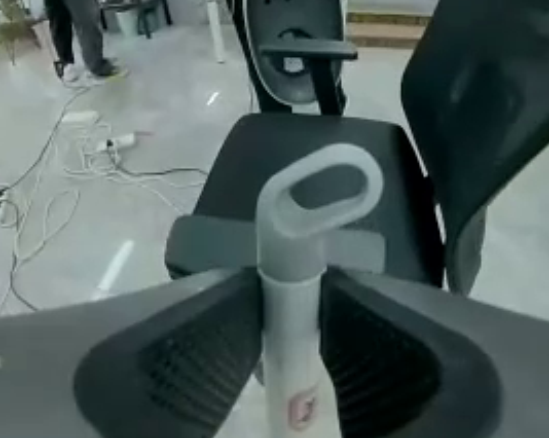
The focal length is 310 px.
Answer this for the image: pixel (399, 54) closer to the camera than pixel (295, 79)? Reply YES or NO. -> NO
camera to pixel (391, 77) distance pls
Reply in plain English. -> The camera's distance to pixel (391, 77) comes out to 1846 mm.
How far away from the viewer does pixel (253, 11) sit? Reply in plain English. -> In this image, the depth of pixel (253, 11) is roughly 828 mm.
